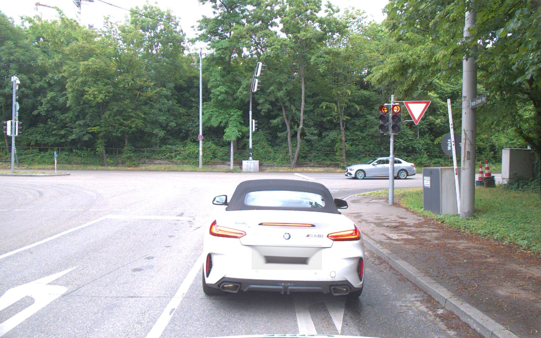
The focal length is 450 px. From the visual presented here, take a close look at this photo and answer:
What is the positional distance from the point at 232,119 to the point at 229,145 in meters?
3.99

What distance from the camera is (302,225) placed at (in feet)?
15.3

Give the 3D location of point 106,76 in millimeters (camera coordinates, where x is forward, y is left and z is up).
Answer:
(40009, 14827, 7554)

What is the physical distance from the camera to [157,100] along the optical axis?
40857 millimetres

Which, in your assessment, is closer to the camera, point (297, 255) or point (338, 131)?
point (297, 255)

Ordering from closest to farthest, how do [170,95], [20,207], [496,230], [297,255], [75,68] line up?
1. [297,255]
2. [496,230]
3. [20,207]
4. [75,68]
5. [170,95]

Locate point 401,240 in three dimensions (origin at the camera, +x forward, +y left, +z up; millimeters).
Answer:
(8684, -2416, -1361)

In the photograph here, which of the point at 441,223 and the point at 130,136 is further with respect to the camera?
the point at 130,136

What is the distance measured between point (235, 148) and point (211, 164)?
2770mm

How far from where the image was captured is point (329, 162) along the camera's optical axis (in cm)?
4103

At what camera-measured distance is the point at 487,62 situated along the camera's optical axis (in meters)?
10.5

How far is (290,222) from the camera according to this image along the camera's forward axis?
4.62 metres

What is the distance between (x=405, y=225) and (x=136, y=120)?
3154 cm

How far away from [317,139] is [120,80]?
18.7 m

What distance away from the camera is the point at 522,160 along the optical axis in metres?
19.5

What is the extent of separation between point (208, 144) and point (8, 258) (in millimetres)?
34514

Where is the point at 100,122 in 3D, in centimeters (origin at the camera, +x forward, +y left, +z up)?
(3859, 1478, 357)

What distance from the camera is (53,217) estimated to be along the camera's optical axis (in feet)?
38.1

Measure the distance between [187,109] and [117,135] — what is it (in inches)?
329

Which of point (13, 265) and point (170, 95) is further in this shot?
point (170, 95)

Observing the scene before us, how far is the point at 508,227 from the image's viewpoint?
31.4 feet

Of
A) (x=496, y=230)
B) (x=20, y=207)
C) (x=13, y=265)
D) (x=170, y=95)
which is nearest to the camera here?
(x=13, y=265)

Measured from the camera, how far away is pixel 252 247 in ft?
15.2
